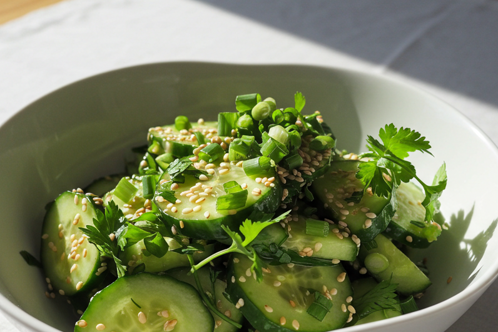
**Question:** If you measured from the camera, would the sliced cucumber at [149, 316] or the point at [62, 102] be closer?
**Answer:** the sliced cucumber at [149, 316]

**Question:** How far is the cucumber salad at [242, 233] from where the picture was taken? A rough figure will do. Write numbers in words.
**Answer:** thirty-two centimetres

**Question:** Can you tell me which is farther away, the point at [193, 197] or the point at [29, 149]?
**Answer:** the point at [29, 149]

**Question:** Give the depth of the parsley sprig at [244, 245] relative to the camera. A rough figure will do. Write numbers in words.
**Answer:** thirty-two centimetres

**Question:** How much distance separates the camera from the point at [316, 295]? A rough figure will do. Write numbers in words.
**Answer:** thirty-four centimetres

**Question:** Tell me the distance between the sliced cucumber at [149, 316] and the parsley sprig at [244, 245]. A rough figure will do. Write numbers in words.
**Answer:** four centimetres

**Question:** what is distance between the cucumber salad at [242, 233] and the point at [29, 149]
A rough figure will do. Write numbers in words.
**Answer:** twelve centimetres

